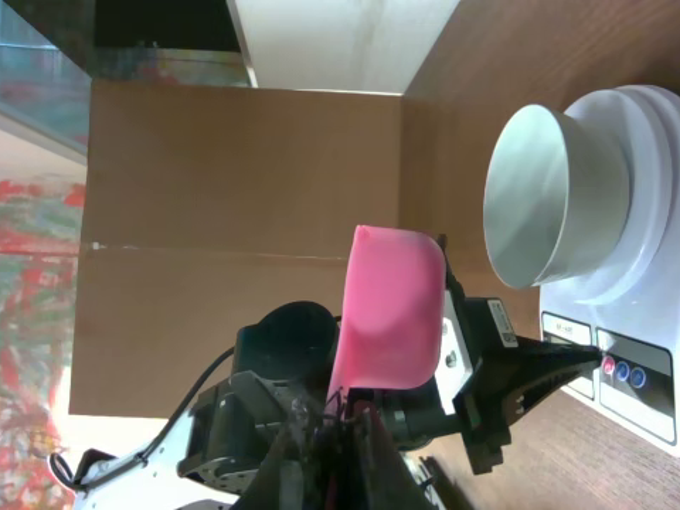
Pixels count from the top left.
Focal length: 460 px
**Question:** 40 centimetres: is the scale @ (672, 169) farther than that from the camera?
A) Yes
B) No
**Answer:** B

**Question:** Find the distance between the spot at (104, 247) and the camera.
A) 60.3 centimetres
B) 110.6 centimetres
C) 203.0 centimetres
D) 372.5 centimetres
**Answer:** B

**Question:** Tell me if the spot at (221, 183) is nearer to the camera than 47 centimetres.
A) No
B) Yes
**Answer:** A

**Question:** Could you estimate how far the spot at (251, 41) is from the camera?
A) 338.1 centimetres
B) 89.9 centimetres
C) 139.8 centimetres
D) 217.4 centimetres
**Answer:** B

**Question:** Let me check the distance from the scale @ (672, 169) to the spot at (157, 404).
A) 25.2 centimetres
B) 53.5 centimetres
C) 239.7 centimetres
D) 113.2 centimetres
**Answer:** D

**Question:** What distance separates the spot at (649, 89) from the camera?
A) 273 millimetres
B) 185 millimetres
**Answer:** A

